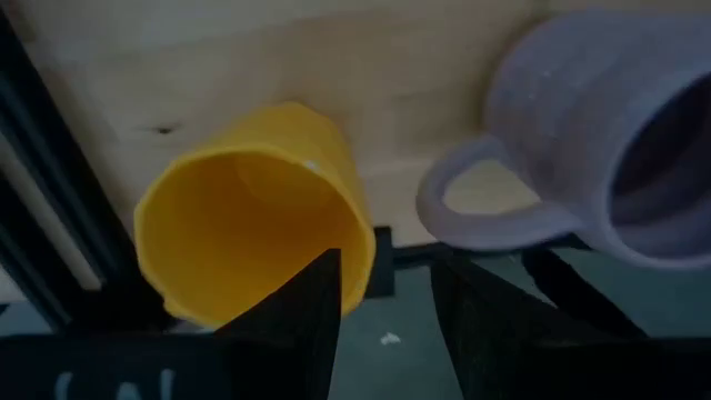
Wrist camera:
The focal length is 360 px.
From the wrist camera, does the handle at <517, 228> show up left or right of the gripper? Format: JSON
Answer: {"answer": "right"}
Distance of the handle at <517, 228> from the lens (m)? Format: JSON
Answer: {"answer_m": 0.135}
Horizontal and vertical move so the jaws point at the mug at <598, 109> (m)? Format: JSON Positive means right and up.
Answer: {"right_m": 0.067, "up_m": 0.044}
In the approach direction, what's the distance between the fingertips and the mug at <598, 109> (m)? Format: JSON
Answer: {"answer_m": 0.022}
